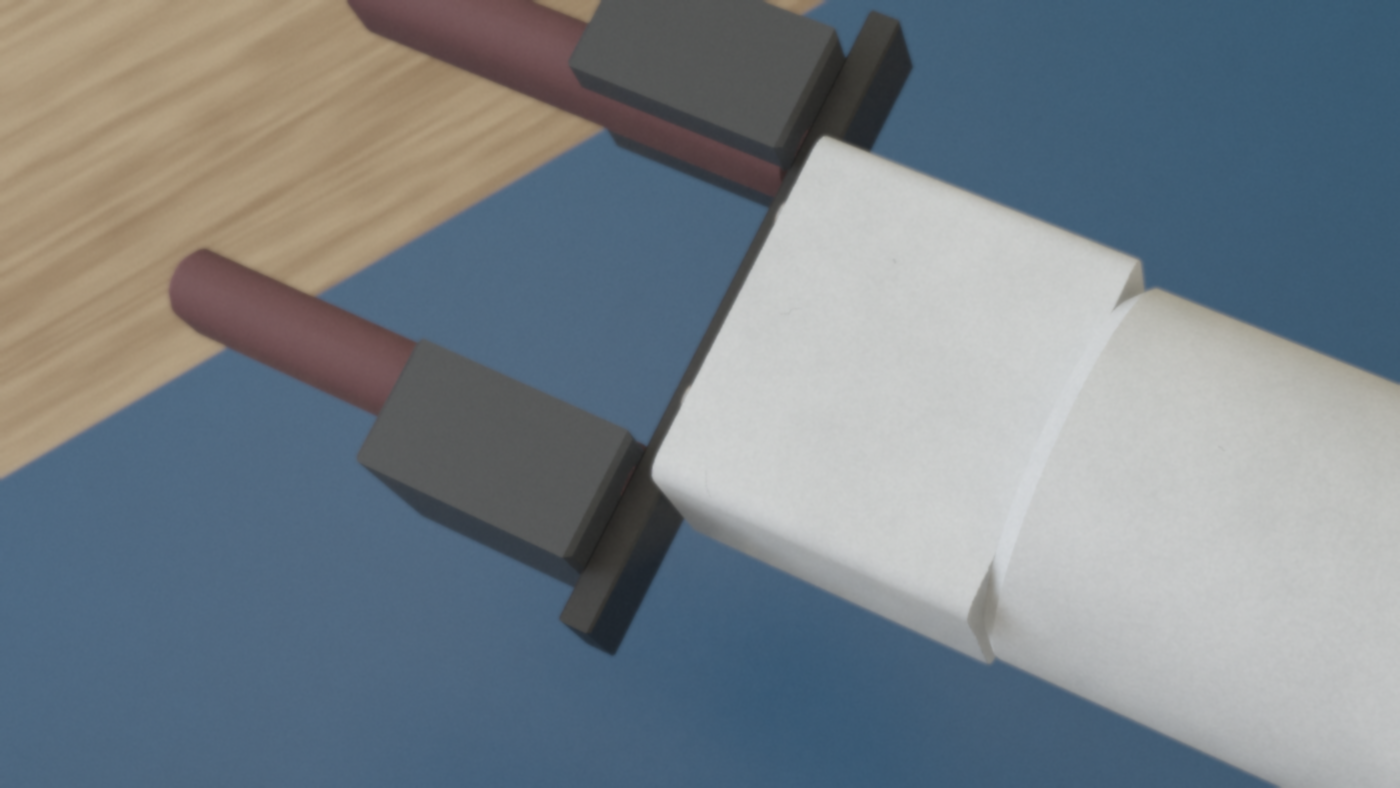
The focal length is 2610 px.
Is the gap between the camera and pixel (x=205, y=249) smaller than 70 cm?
Yes
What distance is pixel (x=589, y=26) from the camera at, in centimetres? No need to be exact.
Roughly 44 cm from the viewpoint.
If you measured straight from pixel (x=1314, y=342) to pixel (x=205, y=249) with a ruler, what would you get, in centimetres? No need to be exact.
Around 27 cm, point to point.
